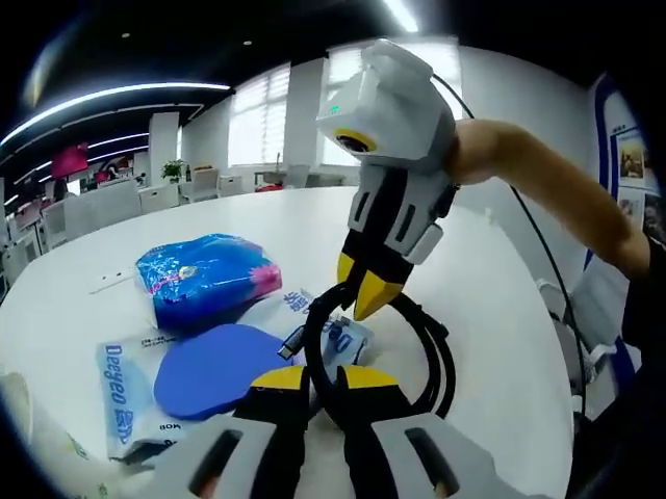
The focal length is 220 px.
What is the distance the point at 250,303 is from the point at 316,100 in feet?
9.689

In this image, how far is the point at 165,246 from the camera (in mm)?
170

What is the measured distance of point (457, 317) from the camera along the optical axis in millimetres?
224

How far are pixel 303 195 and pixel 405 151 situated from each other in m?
0.901

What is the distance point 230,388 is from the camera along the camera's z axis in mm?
117

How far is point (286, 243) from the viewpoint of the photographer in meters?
0.396

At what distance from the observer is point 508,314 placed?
0.225 metres

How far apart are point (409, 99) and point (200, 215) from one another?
25.91 inches

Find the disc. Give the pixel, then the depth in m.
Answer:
(213, 369), 0.126 m

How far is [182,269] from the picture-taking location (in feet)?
0.550

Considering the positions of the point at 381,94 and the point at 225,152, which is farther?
the point at 225,152

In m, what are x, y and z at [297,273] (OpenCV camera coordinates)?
(-0.044, 0.015, 0.297)

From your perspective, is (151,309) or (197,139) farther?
(197,139)

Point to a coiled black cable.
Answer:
(435, 348)

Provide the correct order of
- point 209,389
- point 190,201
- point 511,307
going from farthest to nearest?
point 190,201 → point 511,307 → point 209,389

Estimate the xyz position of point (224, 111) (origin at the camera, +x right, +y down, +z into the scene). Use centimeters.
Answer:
(-226.3, -325.9, 352.7)

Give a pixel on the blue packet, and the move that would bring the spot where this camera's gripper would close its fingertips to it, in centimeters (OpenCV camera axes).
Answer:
(206, 276), offset (-10.5, -3.9, 4.8)

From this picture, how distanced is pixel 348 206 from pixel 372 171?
639mm

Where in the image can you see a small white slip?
[112,279]

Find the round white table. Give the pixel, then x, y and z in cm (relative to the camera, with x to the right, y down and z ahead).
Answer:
[500, 301], at (25.6, 5.8, 25.5)

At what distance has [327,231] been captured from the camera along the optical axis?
48.1 cm

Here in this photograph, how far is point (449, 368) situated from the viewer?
13.6 cm
